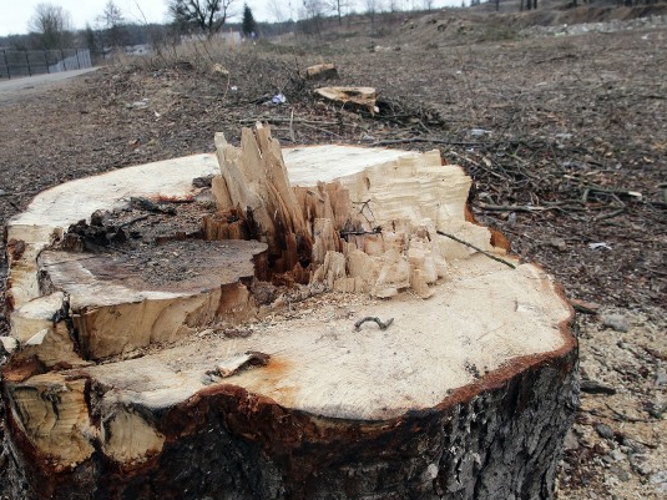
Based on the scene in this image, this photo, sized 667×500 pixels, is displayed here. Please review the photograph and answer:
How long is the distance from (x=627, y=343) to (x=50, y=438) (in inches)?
92.5

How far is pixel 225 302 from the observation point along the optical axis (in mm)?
1451

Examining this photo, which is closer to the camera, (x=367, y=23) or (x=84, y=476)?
(x=84, y=476)

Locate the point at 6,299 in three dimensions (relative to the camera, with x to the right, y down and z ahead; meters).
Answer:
(-0.91, 0.14, 1.56)

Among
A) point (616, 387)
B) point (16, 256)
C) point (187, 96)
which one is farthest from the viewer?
point (187, 96)

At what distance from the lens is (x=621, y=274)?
10.2 ft

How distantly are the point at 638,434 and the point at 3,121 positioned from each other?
8350 mm

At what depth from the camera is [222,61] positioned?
8.74 meters

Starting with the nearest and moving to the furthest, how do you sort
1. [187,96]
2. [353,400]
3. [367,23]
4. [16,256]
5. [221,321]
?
[353,400] → [221,321] → [16,256] → [187,96] → [367,23]

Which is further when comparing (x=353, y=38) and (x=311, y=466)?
(x=353, y=38)

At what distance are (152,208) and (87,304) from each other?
84 centimetres

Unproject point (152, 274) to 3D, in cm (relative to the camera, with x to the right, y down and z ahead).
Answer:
(-48, 7, 148)

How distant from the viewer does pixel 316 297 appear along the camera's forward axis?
1546 millimetres

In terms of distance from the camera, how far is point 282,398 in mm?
1113

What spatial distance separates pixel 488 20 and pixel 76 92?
18389 millimetres

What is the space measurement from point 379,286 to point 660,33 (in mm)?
14077

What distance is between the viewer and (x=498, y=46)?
46.6 ft

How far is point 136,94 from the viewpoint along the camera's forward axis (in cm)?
766

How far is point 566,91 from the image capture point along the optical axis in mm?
7320

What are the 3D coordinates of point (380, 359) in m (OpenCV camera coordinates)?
(0.11, 0.25, 1.24)

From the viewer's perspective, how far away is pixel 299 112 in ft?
21.7

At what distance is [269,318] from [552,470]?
90cm

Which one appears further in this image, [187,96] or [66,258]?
[187,96]
